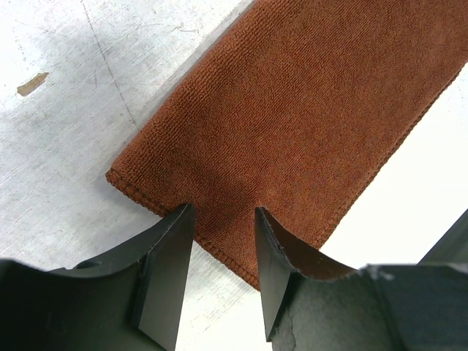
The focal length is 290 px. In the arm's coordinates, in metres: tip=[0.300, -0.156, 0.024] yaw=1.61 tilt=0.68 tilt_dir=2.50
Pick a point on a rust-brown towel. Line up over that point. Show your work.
Rust-brown towel: pixel (289, 115)
Where the gripper would land: (216, 205)
Offset right in the image ≈ 0.043 m
Offset up in the image ≈ 0.046 m
Image right, in the arm's axes = (cos(yaw), sin(yaw)) = (cos(1.61), sin(1.61)) = (-0.039, 0.999)
Image up, in the arm's axes = (-sin(yaw), cos(yaw)) = (-0.999, -0.039)
Move = offset right * image right + offset up * image up = 0.043 * (-0.039, 0.999) + 0.046 * (-0.999, -0.039) = (-0.048, 0.041) m
New position = tip + move = (0.300, -0.156) + (-0.048, 0.041) = (0.252, -0.115) m
Distance to move = sqrt((-0.048)^2 + 0.041^2) = 0.063 m
Lined up already (within 0.02 m)? 0.063 >= 0.02, so no
